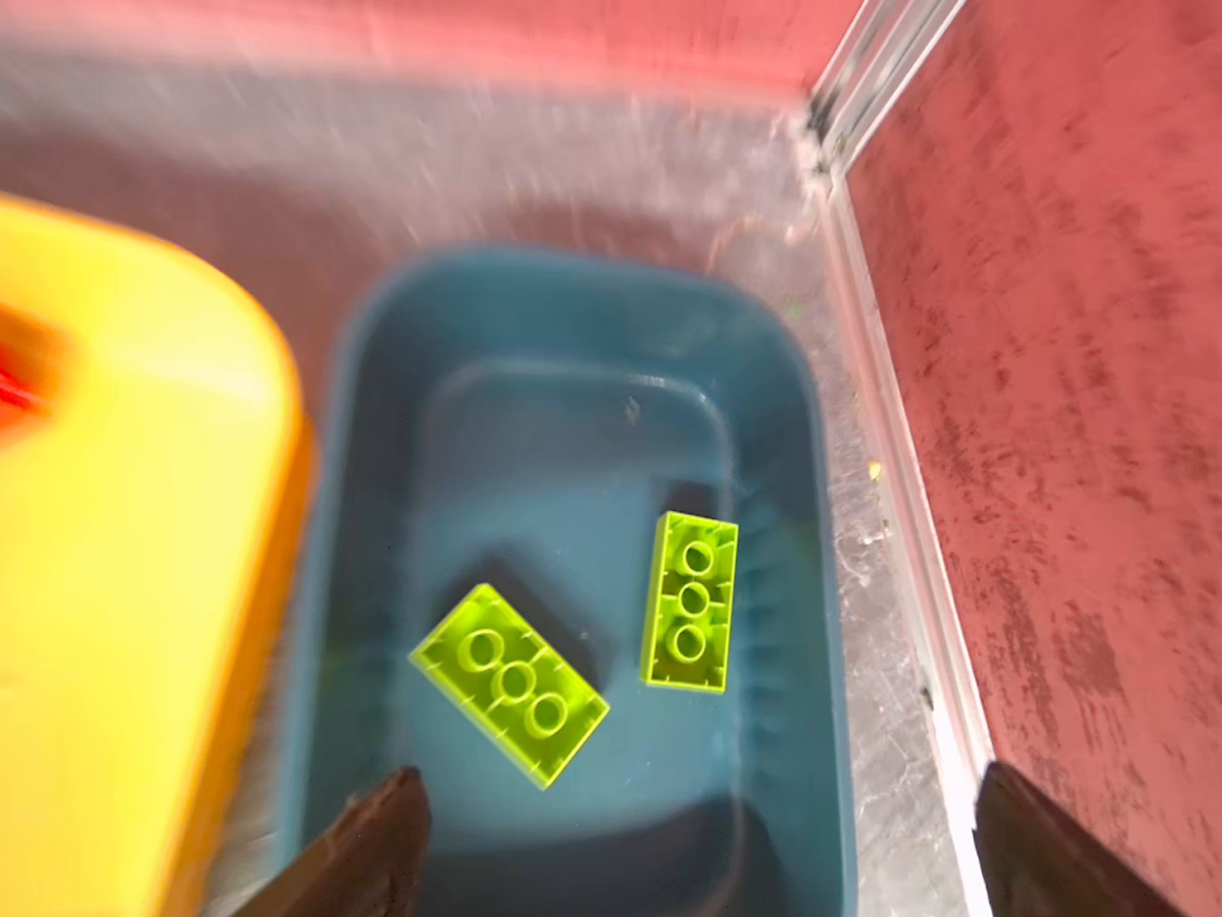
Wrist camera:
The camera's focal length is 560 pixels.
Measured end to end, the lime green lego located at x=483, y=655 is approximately 0.065 m.
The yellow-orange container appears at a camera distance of 0.190 m.
